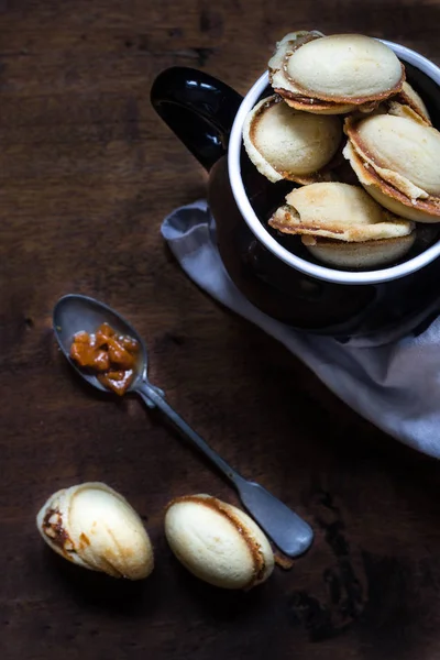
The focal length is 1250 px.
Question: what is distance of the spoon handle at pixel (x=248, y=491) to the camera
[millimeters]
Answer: 464 mm

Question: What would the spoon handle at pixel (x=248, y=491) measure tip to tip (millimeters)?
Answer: 87 mm

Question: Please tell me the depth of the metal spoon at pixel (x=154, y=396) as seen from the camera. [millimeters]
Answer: 465 mm

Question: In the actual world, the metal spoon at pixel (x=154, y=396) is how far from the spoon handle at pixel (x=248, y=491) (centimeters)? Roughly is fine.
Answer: 5 cm

